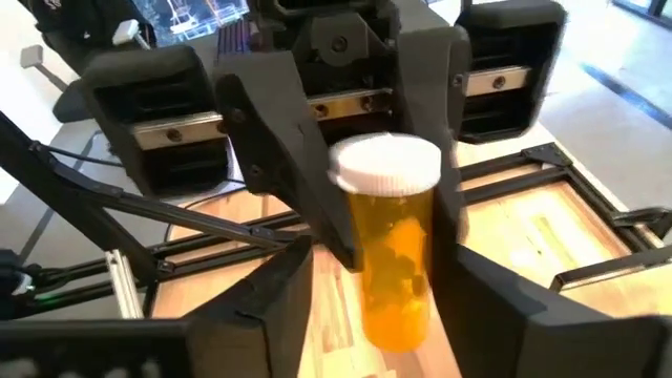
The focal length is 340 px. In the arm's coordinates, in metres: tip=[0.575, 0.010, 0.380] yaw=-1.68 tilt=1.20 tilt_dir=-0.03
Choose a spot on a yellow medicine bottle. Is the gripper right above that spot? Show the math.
Yellow medicine bottle: pixel (385, 164)
Where the gripper would land: (375, 247)
Error right in the image ≈ 0.008 m
Error up in the image ≈ 0.002 m
Image right, in the arm's axes = (cos(yaw), sin(yaw)) = (cos(-1.68), sin(-1.68)) = (-0.109, -0.994)
Image up, in the arm's axes = (-sin(yaw), cos(yaw)) = (0.994, -0.109)
Move = error right · image right + error up · image up = 0.008 · (-0.109, -0.994) + 0.002 · (0.994, -0.109) = (0.001, -0.008) m
Goal = tip + move = (0.575, 0.010) + (0.001, -0.008) = (0.576, 0.002) m
Length of the move = √(0.001² + (-0.008)²) = 0.008 m
Lined up (within 0.02 m)? 0.008 < 0.02, so yes
